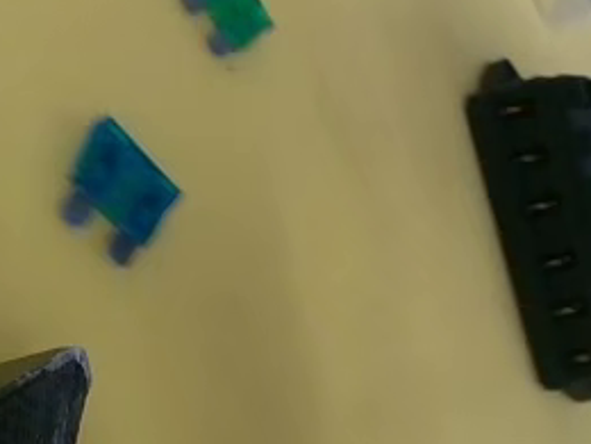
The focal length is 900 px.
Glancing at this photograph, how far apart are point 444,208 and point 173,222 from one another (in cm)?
10.9

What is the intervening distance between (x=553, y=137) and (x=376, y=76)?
0.055 m

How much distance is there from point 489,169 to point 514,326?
4.6 centimetres

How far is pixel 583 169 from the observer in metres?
0.249

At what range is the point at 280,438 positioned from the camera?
16.0 centimetres

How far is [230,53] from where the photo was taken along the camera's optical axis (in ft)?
0.599

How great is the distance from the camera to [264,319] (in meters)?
0.167

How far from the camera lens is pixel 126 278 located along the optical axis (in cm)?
14.2

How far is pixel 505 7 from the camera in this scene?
0.324 metres

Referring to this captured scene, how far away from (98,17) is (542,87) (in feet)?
0.456

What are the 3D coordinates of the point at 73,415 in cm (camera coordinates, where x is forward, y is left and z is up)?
(9.6, 2.4, -2.1)

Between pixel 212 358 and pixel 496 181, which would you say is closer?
pixel 212 358

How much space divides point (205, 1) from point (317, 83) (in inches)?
1.64

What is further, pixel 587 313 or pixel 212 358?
pixel 587 313

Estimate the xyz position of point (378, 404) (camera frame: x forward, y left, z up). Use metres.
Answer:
(0.189, -0.017, -0.039)

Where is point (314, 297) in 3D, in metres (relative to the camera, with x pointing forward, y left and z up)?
(0.183, -0.004, -0.016)

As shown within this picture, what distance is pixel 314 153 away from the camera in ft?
0.654

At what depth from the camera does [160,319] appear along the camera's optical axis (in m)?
0.145

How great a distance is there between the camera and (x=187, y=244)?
156mm

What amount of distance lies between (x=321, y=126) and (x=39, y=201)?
8.6 cm

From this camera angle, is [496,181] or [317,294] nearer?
[317,294]
